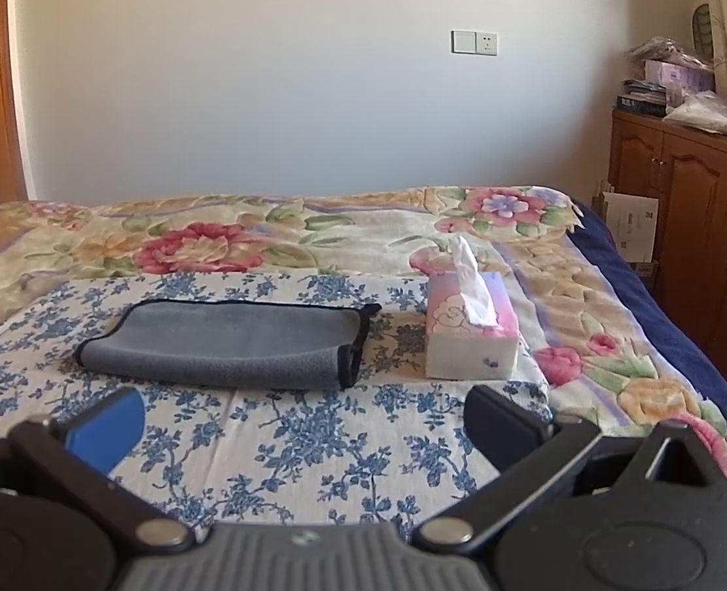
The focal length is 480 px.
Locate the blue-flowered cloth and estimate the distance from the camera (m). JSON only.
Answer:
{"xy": [303, 450], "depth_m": 0.336}

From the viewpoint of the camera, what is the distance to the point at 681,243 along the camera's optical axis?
112.6cm

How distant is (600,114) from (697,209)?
1.957 feet

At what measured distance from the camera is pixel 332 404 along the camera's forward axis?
38.9 cm

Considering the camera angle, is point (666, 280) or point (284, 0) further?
point (284, 0)

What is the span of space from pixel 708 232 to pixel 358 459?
1.135 m

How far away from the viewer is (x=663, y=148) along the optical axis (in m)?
1.174

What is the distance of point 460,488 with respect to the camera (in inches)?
11.95

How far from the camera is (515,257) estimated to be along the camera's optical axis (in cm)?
73.5

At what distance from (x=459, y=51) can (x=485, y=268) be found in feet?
3.470

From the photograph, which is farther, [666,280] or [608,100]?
[608,100]

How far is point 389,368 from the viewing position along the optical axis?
44.0 cm

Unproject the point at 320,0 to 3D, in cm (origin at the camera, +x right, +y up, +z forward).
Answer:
(-11.4, 94.6, 135.3)

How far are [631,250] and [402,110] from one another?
858 millimetres

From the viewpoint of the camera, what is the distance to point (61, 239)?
2.587 feet

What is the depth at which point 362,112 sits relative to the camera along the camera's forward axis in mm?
1514

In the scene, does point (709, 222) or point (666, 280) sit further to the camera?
point (666, 280)

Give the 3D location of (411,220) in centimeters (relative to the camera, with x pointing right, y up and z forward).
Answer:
(8.7, 13.3, 85.4)
